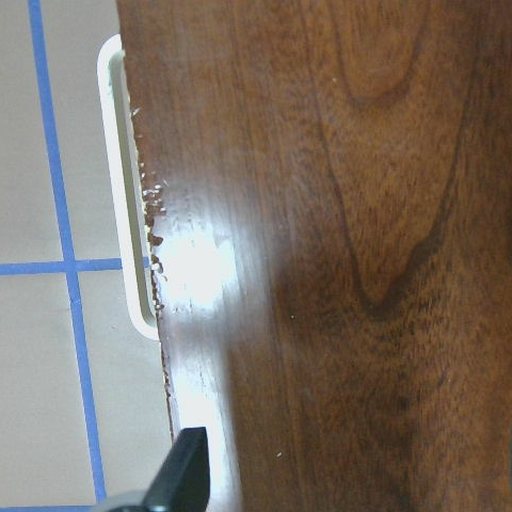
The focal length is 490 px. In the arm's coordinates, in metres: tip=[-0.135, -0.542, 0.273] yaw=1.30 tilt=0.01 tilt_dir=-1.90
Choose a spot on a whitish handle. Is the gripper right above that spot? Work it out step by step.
Whitish handle: at (122, 192)
Going straight down, the gripper lands at: (346, 359)
Offset right in the picture ≈ -0.136 m
Offset up in the picture ≈ 0.084 m
Picture right, in the arm's axes = (cos(yaw), sin(yaw)) = (cos(1.30), sin(1.30)) = (0.267, 0.964)
Picture up, in the arm's axes = (-sin(yaw), cos(yaw)) = (-0.964, 0.267)
Move = offset right * picture right + offset up * picture up = -0.136 * (0.267, 0.964) + 0.084 * (-0.964, 0.267) = (-0.117, -0.109) m
Goal = tip + move = (-0.135, -0.542) + (-0.117, -0.109) = (-0.252, -0.651) m
Distance to move = sqrt((-0.117)^2 + (-0.109)^2) = 0.160 m
Lined up (within 0.02 m)? 0.160 >= 0.02, so no
